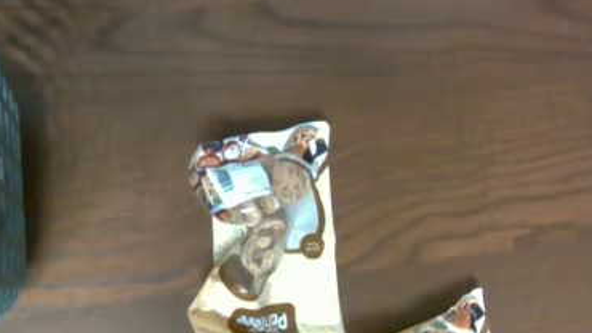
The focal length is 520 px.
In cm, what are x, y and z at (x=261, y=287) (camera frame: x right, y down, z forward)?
(-3.1, 10.6, 45.0)

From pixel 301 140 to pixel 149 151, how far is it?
14.5 cm

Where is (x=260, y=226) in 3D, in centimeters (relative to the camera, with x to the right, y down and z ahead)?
(-3.3, 5.3, 45.7)

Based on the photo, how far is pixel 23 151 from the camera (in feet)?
1.525

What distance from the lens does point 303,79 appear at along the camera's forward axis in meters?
0.541

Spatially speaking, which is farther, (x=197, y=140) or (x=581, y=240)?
(x=581, y=240)

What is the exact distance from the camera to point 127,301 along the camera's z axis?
449 millimetres

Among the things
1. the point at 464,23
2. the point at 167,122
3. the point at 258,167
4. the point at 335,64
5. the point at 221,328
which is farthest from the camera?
the point at 464,23

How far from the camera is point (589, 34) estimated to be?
621mm

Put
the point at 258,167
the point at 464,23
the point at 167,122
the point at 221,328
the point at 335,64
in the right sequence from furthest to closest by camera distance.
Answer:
the point at 464,23, the point at 335,64, the point at 167,122, the point at 258,167, the point at 221,328

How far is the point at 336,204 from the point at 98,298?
0.241 m

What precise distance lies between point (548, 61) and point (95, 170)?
48.6 centimetres

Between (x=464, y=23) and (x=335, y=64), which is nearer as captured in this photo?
(x=335, y=64)

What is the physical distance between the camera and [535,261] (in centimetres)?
53.9

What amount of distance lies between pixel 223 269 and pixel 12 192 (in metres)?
0.184

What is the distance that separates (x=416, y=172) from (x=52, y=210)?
356mm

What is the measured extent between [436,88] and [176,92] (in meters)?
0.266

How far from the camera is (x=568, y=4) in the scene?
2.054 ft

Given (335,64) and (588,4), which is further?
(588,4)

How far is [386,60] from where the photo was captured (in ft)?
1.853

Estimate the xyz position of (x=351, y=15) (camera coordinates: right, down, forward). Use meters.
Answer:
(0.055, -0.158, 0.571)

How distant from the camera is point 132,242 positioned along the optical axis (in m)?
0.463

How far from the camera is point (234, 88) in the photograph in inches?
20.60
